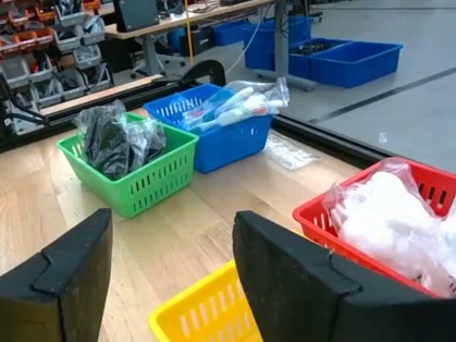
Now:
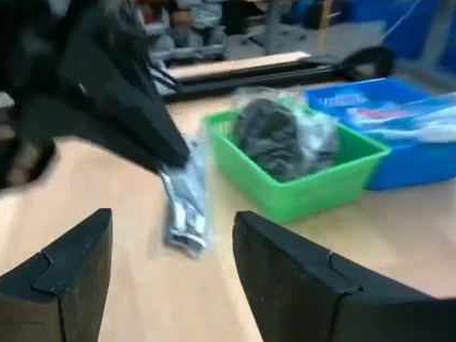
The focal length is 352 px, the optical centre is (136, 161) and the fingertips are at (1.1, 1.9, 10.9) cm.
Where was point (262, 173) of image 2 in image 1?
[101, 176]
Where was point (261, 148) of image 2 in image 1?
[102, 157]
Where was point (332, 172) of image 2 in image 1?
[154, 164]
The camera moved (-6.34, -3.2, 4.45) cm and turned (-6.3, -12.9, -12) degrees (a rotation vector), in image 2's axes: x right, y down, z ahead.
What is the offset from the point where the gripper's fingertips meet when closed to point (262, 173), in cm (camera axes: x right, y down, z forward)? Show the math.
Match in image 1: (101, 176)
Lens distortion: small
Without the rotation = (101, 176) rotated by (6.3, 12.9, 12) degrees = (182, 138)
Parallax in x = 182 - 262 = -80 px
Pixels from centre = 182 - 136 = 46 px
Depth = (focal length * move right - pixels from centre * move ahead) / parallax = (352 * (-6.34) - 46 * 4.45) / (-80) = (-2231.68 - 204.7) / (-80) = -2436.38 / (-80) = 30.5 cm
Right of the camera = (x - centre x) * depth / focal length = (262 - 136) * 30.5 / 352 = 10.9 cm
Down from the camera = (y - centre y) * depth / focal length = (173 - 161) * 30.5 / 352 = 1.0 cm
From the fingertips = (right, down, depth) - fingertips = (10.9, 1.0, 30.5) - (1.1, 1.9, 10.9) = (9.8, -0.9, 19.6) cm
If I closed now, would that point be between the fingertips? no
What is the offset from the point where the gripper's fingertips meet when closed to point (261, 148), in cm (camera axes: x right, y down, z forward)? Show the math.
Match in image 1: (102, 157)
Lens distortion: small
Without the rotation = (102, 157) rotated by (6.3, 12.9, 12) degrees = (187, 119)
Parallax in x = 187 - 261 = -74 px
Pixels from centre = 187 - 136 = 51 px
Depth = (focal length * move right - pixels from centre * move ahead) / parallax = (352 * (-6.34) - 51 * 4.45) / (-74) = (-2231.68 - 226.95) / (-74) = -2458.63 / (-74) = 33.2 cm
Right of the camera = (x - centre x) * depth / focal length = (261 - 136) * 33.2 / 352 = 11.8 cm
Down from the camera = (y - centre y) * depth / focal length = (148 - 161) * 33.2 / 352 = -1.2 cm
From the fingertips = (right, down, depth) - fingertips = (11.8, -1.2, 33.2) - (1.1, 1.9, 10.9) = (10.7, -3.1, 22.3) cm
If I closed now, would that point be between the fingertips? no
